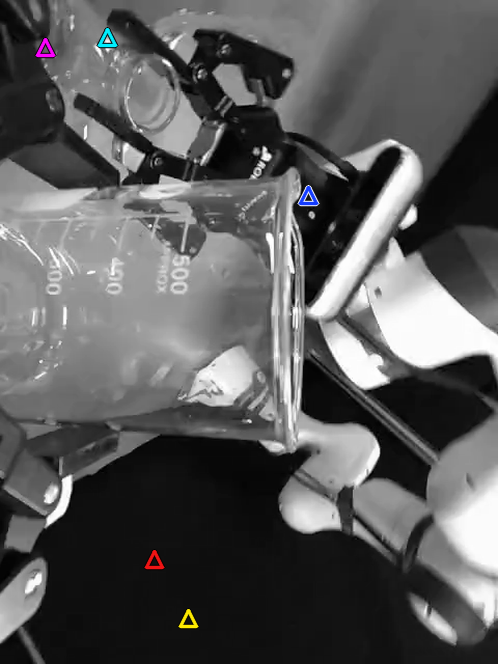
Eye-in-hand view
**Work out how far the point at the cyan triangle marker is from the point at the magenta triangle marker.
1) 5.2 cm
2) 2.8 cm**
1) 5.2 cm

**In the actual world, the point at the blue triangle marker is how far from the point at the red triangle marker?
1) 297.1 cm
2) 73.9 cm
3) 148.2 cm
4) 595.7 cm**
2) 73.9 cm

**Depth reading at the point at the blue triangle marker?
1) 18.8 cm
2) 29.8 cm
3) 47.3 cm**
2) 29.8 cm

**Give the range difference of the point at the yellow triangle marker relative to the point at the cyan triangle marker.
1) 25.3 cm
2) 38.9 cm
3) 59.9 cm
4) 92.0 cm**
2) 38.9 cm

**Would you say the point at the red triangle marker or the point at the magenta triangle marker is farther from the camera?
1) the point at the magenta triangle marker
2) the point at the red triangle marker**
2) the point at the red triangle marker

